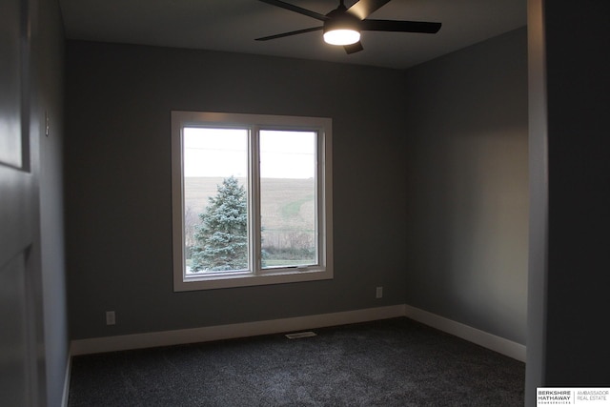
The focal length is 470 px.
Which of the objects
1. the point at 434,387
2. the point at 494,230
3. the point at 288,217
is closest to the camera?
the point at 434,387

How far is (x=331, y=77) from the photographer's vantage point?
15.5ft

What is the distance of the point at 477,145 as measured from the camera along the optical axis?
13.7 ft

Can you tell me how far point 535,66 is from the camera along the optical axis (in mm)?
1074

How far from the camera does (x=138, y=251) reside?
410 cm

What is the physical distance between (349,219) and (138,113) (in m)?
2.28

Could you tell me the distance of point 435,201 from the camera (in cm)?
470

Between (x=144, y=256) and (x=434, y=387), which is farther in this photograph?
(x=144, y=256)

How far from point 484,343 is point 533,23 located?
3600mm

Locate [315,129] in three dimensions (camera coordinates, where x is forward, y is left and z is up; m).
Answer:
(4.77, -0.11, 0.76)

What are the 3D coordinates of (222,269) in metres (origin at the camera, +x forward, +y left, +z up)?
(4.51, 0.80, -0.63)

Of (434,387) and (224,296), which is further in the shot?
(224,296)

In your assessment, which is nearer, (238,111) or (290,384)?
(290,384)

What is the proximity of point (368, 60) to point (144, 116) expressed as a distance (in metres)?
2.23

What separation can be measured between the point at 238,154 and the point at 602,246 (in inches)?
149

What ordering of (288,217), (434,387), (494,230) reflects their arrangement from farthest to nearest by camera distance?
(288,217)
(494,230)
(434,387)

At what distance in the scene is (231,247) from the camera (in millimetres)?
4543

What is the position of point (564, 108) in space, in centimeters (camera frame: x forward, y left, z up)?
(104, -58, 21)

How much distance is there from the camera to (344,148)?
15.8ft

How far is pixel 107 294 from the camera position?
158 inches

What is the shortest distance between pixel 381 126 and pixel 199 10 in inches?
93.2

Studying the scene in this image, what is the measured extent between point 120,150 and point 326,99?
2.02m

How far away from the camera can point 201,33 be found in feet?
12.4
